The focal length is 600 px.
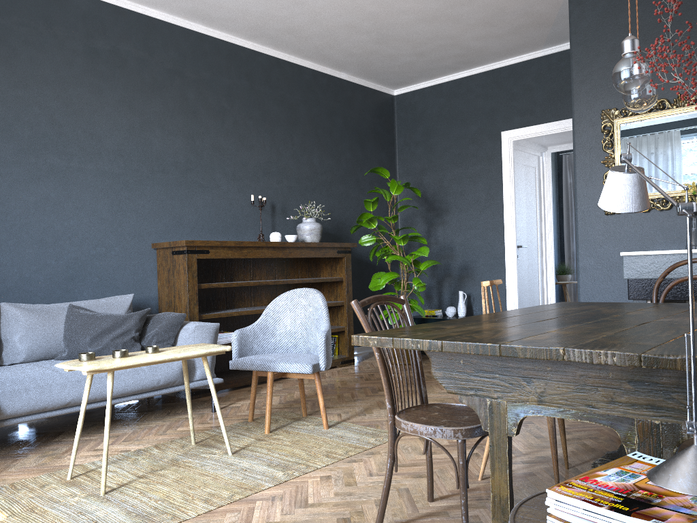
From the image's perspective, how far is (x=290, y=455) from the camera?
118 inches

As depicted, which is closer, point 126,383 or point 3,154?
point 126,383

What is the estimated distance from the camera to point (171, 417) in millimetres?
3895

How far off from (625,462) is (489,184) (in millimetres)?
5391

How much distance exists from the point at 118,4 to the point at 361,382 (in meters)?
3.44

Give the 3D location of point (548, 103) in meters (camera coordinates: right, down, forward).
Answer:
(1.95, -1.63, 5.89)

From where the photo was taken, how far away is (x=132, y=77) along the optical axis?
15.1 ft

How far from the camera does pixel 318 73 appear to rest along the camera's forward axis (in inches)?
242

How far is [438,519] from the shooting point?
7.19ft

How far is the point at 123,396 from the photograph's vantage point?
351 centimetres

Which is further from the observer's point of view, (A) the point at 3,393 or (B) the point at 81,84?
(B) the point at 81,84

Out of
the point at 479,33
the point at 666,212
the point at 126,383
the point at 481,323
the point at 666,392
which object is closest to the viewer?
the point at 666,392

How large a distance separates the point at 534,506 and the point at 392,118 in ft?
20.7

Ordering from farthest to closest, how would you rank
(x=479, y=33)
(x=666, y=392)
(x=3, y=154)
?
1. (x=479, y=33)
2. (x=3, y=154)
3. (x=666, y=392)

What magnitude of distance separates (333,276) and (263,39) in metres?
2.27

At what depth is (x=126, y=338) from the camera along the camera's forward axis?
3.74 meters

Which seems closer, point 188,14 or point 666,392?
point 666,392

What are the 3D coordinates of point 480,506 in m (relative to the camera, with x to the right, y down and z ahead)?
(0.50, 0.90, 2.30)

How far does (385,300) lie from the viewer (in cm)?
232

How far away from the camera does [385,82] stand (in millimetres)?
6751

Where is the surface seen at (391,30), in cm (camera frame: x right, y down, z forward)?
(37, -211, 530)

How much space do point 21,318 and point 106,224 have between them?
3.35 feet

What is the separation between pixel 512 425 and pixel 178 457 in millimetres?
1972
